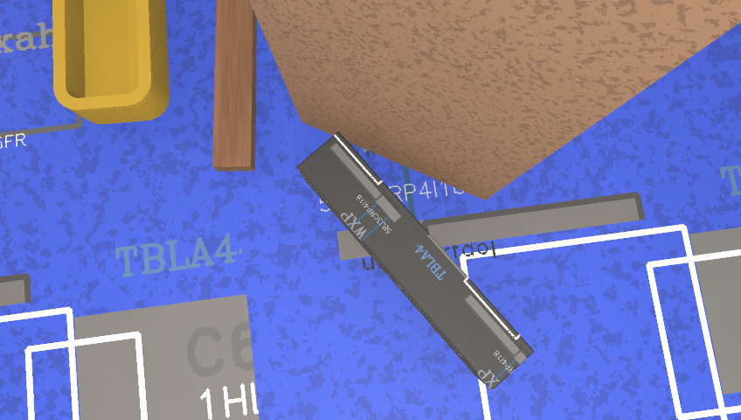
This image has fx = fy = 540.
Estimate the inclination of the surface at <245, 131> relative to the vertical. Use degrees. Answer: 90°
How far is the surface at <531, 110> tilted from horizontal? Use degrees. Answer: 90°
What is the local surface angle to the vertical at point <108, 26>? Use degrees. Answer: 90°
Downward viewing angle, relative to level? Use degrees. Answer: 82°
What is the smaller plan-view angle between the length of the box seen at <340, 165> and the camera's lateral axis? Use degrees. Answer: 49°
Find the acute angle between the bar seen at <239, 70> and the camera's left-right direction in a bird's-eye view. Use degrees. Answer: 89°
